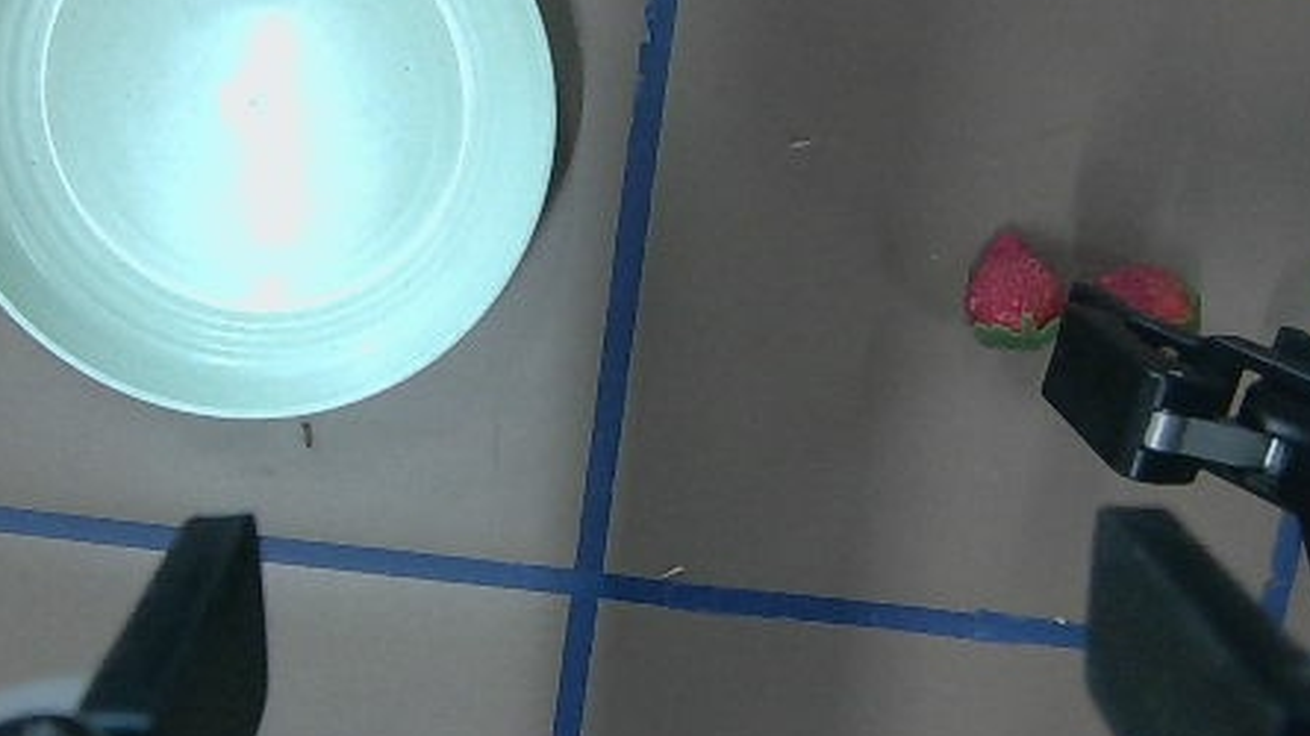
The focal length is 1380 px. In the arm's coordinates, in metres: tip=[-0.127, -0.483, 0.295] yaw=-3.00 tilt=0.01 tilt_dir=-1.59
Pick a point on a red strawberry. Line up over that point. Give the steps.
Red strawberry: at (1017, 298)
Where the gripper would land: (629, 150)
Error right in the picture ≈ 0.121 m
Error up in the picture ≈ -0.046 m
Picture right, in the arm's axes = (cos(yaw), sin(yaw)) = (cos(-3.00), sin(-3.00)) = (-0.990, -0.141)
Picture up, in the arm's axes = (-sin(yaw), cos(yaw)) = (0.141, -0.990)
Move = error right × picture right + error up × picture up = 0.121 × (-0.990, -0.141) + (-0.046) × (0.141, -0.990) = (-0.126, 0.028) m
New position = tip + move = (-0.127, -0.483) + (-0.126, 0.028) = (-0.253, -0.455) m
Length of the move = √((-0.126)² + 0.028²) = 0.129 m
Already lined up (within 0.02 m)? 0.129 ≥ 0.02, so no
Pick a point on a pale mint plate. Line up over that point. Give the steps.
Pale mint plate: at (239, 92)
Where the gripper would land: (629, 150)
Error right in the picture ≈ -0.125 m
Error up in the picture ≈ 0.022 m
Picture right, in the arm's axes = (cos(yaw), sin(yaw)) = (cos(-3.00), sin(-3.00)) = (-0.990, -0.141)
Picture up, in the arm's axes = (-sin(yaw), cos(yaw)) = (0.141, -0.990)
Move = error right × picture right + error up × picture up = -0.125 × (-0.990, -0.141) + 0.022 × (0.141, -0.990) = (0.127, -0.004) m
New position = tip + move = (-0.127, -0.483) + (0.127, -0.004) = (0.000, -0.487) m
Length of the move = √(0.127² + (-0.004)²) = 0.127 m
Already lined up (within 0.02 m)? 0.127 ≥ 0.02, so no
